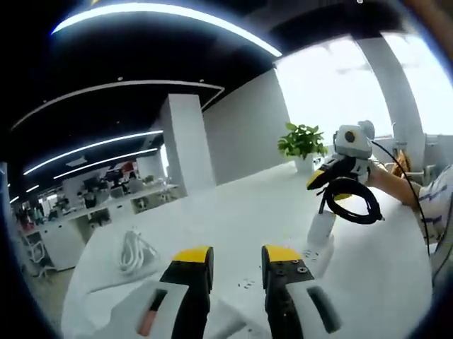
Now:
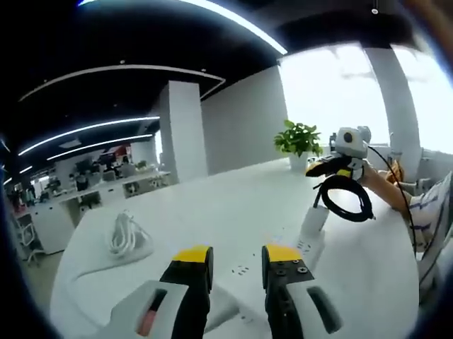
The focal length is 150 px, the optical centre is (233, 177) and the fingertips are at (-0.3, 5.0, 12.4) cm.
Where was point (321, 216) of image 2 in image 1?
[328, 222]
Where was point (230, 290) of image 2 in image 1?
[236, 304]
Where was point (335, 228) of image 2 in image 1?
[344, 232]
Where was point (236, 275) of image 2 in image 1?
[241, 288]
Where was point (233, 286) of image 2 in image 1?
[239, 300]
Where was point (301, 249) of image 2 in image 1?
[309, 258]
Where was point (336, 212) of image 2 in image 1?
[343, 216]
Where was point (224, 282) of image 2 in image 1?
[230, 297]
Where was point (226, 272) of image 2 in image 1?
[232, 286]
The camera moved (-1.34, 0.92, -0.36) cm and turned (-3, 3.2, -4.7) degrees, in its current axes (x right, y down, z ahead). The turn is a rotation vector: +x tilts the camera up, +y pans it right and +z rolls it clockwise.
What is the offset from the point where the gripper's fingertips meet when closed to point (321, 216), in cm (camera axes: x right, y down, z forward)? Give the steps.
Match in image 1: (328, 222)
Lens distortion: too large to triangulate
Depth by eye: about 21.3 cm
Right of the camera: about 14.8 cm
Down from the camera: about 6.4 cm
Offset = (right, down, depth) - fingertips = (14.8, 6.4, 21.3) - (-0.3, 5.0, 12.4) = (15.1, 1.4, 8.9) cm
Between the fingers? no
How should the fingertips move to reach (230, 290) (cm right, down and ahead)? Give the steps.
Match in image 1: (236, 304)
Lens distortion: too large to triangulate
Depth by eye: about 13.9 cm
Right of the camera: about -0.4 cm
Down from the camera: about 13.2 cm
Offset = (right, down, depth) - fingertips = (-0.4, 13.2, 13.9) - (-0.3, 5.0, 12.4) = (-0.1, 8.2, 1.5) cm
Between the fingers? no
